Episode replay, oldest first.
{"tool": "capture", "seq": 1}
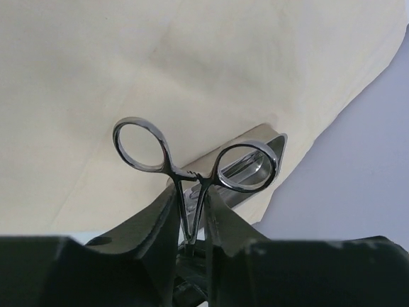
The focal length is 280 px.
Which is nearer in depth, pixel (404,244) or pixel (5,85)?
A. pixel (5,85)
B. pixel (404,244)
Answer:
A. pixel (5,85)
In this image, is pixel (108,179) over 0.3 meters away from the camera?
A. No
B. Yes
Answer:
B. Yes
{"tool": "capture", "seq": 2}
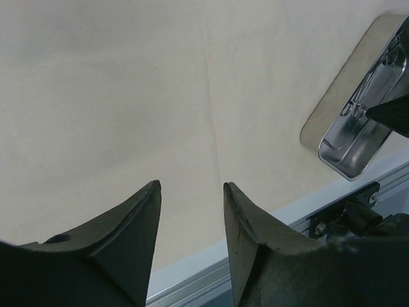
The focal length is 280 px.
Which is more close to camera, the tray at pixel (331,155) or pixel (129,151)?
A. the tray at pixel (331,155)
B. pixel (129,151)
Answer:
B. pixel (129,151)
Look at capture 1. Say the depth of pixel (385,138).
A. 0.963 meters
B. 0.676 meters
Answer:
B. 0.676 meters
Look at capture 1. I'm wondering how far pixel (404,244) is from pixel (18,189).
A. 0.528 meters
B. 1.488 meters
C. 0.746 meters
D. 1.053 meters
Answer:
C. 0.746 meters
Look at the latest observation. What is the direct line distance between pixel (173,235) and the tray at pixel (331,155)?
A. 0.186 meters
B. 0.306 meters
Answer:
B. 0.306 meters
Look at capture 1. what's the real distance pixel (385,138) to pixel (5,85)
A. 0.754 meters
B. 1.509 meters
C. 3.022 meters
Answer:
A. 0.754 meters
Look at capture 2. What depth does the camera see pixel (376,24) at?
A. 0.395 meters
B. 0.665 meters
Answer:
A. 0.395 meters
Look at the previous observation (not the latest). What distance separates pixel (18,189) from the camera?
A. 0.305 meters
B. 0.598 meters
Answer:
A. 0.305 meters
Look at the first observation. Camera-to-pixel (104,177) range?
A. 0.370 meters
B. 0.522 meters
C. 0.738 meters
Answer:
A. 0.370 meters
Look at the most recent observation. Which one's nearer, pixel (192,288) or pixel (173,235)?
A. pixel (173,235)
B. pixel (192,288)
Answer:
A. pixel (173,235)
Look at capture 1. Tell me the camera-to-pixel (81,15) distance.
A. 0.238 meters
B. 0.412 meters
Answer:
A. 0.238 meters
